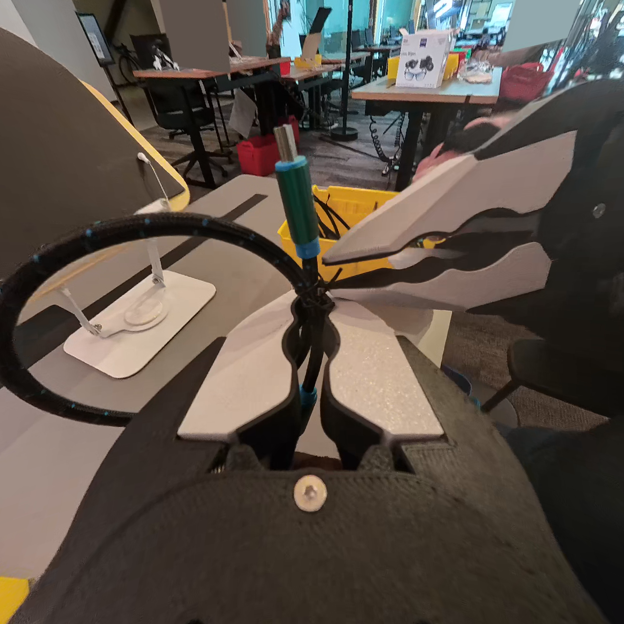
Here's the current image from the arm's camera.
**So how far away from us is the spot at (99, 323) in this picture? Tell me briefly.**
The spot at (99, 323) sits 0.465 metres from the camera.

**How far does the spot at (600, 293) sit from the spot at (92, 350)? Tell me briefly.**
Going straight from the spot at (92, 350) to the spot at (600, 293) covers 0.649 metres.

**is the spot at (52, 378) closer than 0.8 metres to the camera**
Yep

